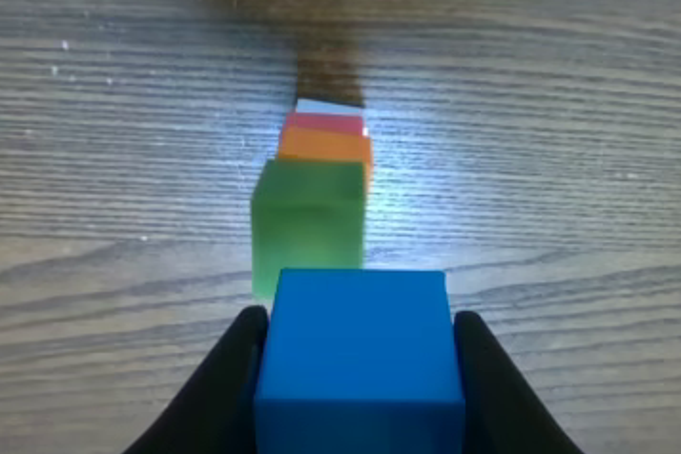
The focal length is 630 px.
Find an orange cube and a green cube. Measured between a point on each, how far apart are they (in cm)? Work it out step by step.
Orange cube: at (309, 145), depth ≈ 17.4 cm
Green cube: at (309, 195), depth ≈ 14.6 cm
Gap across the image ≈ 1.2 cm
Depth gap = 17.4 - 14.6 = 2.8 cm
Straight-line distance = sqrt(gap across the image^2 + depth gap^2) = sqrt(1.2^2 + 2.8^2) = 3.0 cm
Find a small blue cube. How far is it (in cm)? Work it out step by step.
Position in the image: (361, 395)
Opposite edges: (258, 379), (458, 379)
Size in pixels = 458 - 258 = 200 px
Physical size ≈ 2.5 cm
Depth = focal length * physical size / size in pixels = 630 * 2.5 / 200 = 7.9 cm
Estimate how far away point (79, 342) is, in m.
0.269
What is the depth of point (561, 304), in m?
0.265
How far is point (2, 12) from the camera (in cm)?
22.6
